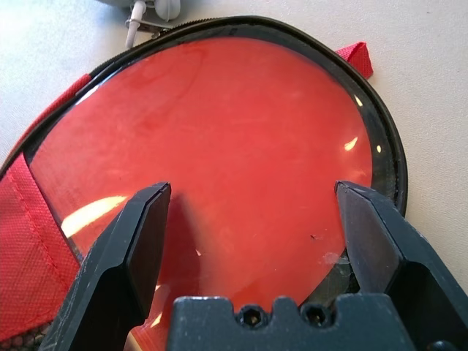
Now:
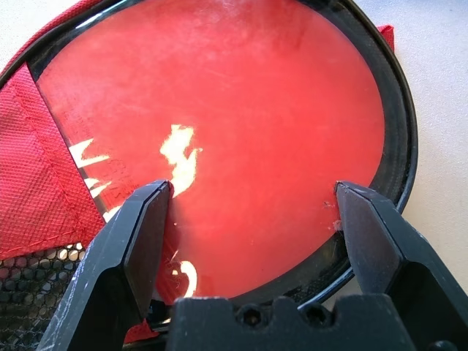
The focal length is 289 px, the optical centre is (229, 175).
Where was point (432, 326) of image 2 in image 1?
on the gripper
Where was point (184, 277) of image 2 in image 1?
hidden
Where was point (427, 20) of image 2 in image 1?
[403, 28]
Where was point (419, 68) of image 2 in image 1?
[403, 77]
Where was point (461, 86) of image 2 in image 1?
[455, 87]
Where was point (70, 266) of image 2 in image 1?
hidden
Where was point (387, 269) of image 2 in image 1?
on the gripper
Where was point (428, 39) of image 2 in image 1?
[408, 47]
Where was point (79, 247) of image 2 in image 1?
hidden
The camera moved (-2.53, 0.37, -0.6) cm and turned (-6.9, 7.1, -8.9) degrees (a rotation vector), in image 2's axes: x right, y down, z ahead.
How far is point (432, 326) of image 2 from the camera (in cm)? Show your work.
Match in image 1: it moves with the camera, so can't triangulate
Depth: about 6.7 cm
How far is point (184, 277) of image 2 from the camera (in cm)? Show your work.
Match in image 1: hidden, so can't triangulate
Depth: about 11.2 cm
